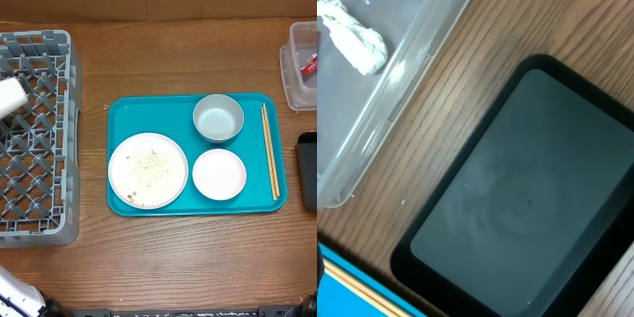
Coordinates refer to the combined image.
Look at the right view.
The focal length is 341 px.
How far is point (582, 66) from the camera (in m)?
0.353
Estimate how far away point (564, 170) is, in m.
0.361
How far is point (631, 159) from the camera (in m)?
0.355
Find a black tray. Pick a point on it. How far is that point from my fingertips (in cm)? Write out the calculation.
Where the fingertips would meet: pixel (480, 252), depth ~ 9.5 cm
Black tray: pixel (537, 191), depth ~ 36.4 cm
Ahead = object depth - fingertip depth = 36.4 - 9.5 = 26.9 cm
Right of the fingertips ~ 6.0 cm
Down from the fingertips ~ 3.5 cm
Straight-line distance = sqrt(ahead**2 + right**2 + down**2) = sqrt(26.9**2 + 6.0**2 + 3.5**2) = 27.8 cm
